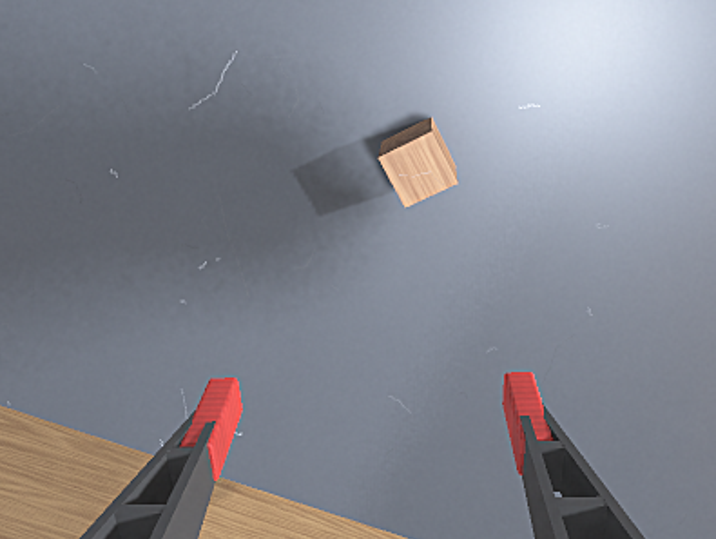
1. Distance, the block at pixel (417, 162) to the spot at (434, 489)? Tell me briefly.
Around 20.3 cm, point to point.
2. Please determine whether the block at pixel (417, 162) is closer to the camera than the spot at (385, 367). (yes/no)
yes
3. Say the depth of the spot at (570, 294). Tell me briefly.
30.7 cm.
